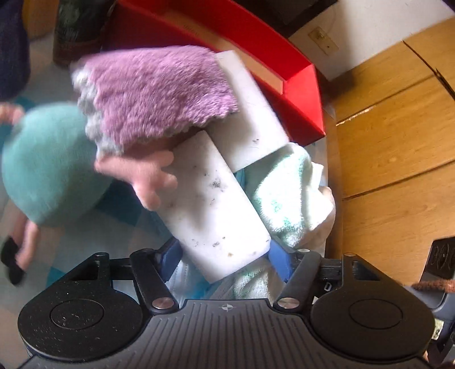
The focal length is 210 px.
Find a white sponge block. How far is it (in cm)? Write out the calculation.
Pixel: (221, 233)
Edges: (170, 231), (240, 187)
Size in the image = sqrt((240 - 170)^2 + (231 - 187)^2) = 83 px
Physical size ≈ 5.2 cm
Distance from the camera = focal length * physical size / size in the image = 210 * 5.2 / 83 = 13.2 cm
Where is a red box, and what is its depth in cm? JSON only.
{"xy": [217, 25], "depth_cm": 26.0}
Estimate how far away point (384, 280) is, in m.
0.061
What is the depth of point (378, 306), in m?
0.048
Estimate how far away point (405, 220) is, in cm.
43.5
